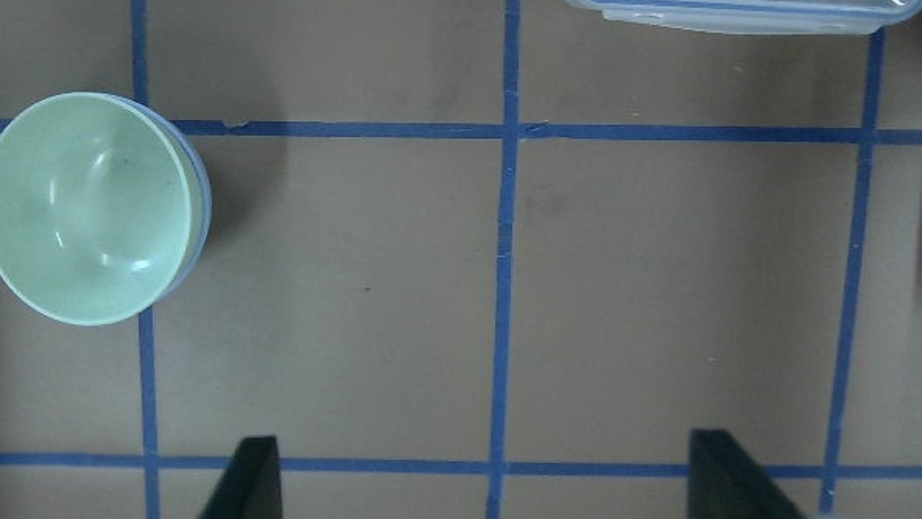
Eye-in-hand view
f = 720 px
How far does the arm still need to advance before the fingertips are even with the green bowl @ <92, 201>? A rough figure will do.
13 inches
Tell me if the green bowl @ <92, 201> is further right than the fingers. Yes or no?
no
